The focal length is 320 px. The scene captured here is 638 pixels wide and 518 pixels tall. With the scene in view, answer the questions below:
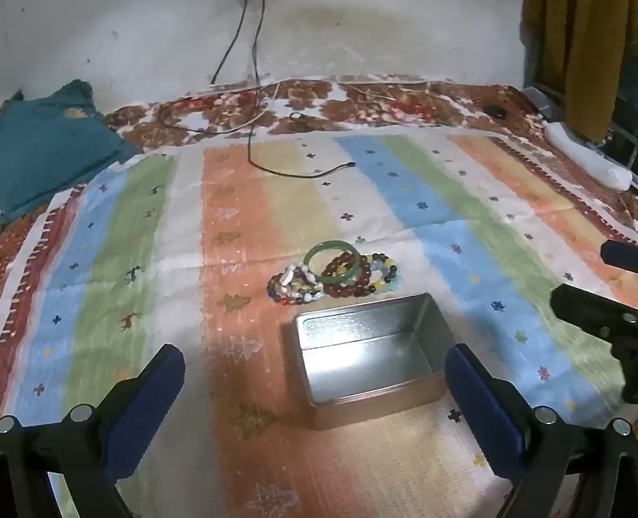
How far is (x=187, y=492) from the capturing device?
0.658 ft

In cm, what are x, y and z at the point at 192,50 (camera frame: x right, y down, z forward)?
(-40.9, -68.0, 81.4)

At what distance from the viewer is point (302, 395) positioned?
0.289 meters

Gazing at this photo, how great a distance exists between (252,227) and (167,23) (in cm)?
83.8

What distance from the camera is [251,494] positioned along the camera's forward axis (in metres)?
0.209

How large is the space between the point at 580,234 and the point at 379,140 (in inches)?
20.98

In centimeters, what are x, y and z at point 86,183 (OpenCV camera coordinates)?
(-53.0, -17.4, 57.2)

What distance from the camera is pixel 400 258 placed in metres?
0.439

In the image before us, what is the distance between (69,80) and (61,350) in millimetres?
1011

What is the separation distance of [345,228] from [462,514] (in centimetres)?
40.7

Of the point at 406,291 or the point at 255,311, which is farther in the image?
the point at 406,291

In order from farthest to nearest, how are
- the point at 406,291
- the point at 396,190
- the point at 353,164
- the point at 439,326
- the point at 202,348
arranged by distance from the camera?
the point at 353,164 > the point at 396,190 > the point at 406,291 > the point at 202,348 > the point at 439,326

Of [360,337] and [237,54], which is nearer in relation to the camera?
[360,337]

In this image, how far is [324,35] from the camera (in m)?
0.882

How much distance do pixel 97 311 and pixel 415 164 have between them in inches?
26.34

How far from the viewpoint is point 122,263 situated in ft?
1.342

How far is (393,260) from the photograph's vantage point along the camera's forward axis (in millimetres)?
437

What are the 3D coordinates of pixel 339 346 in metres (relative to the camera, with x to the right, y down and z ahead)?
(0.022, 0.092, 0.329)

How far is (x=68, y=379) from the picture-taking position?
0.870 feet

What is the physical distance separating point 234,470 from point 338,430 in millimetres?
102

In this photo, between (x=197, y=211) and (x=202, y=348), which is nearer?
(x=202, y=348)

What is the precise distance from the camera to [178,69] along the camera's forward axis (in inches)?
33.24

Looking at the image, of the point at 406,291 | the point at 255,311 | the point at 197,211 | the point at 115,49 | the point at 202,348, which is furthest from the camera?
the point at 115,49
